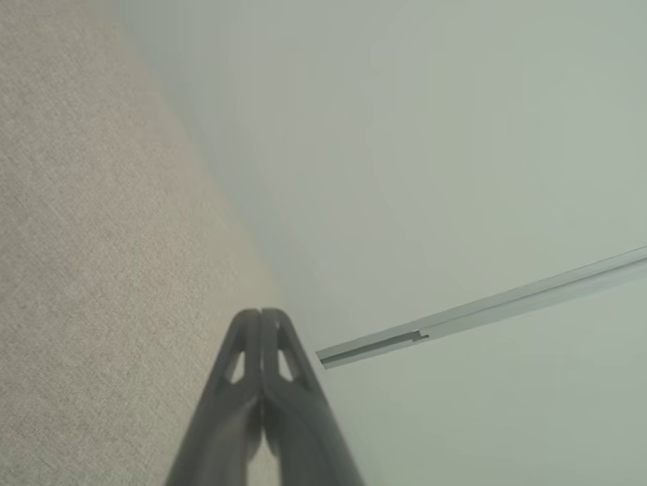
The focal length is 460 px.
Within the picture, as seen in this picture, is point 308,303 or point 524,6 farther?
point 308,303

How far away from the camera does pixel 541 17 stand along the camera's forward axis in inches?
27.33

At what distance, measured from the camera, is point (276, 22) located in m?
0.689

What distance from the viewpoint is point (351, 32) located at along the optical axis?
0.692 m

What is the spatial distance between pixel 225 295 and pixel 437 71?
52.7 cm

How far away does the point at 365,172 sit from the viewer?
2.556 ft

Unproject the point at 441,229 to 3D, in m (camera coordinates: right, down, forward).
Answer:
(0.201, -0.020, 0.819)

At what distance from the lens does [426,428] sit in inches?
40.85

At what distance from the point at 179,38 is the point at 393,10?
320mm

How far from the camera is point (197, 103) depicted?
0.753 meters

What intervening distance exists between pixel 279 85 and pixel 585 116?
0.463 meters

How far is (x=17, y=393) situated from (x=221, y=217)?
0.886ft

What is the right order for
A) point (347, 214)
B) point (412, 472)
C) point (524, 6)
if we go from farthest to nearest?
point (412, 472) > point (347, 214) > point (524, 6)

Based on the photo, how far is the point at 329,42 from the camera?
70.3cm

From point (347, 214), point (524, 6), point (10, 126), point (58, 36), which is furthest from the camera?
point (347, 214)

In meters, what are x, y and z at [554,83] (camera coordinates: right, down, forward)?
(0.336, -0.232, 0.724)

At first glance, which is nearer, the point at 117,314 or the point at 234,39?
the point at 117,314

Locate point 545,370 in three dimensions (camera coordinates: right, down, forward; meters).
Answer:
(0.445, 0.258, 0.942)

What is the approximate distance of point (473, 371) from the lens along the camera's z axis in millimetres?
948

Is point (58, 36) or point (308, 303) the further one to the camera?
point (308, 303)

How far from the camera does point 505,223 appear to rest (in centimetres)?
81.1

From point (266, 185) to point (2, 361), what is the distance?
67.2 centimetres

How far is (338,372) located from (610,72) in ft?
2.286
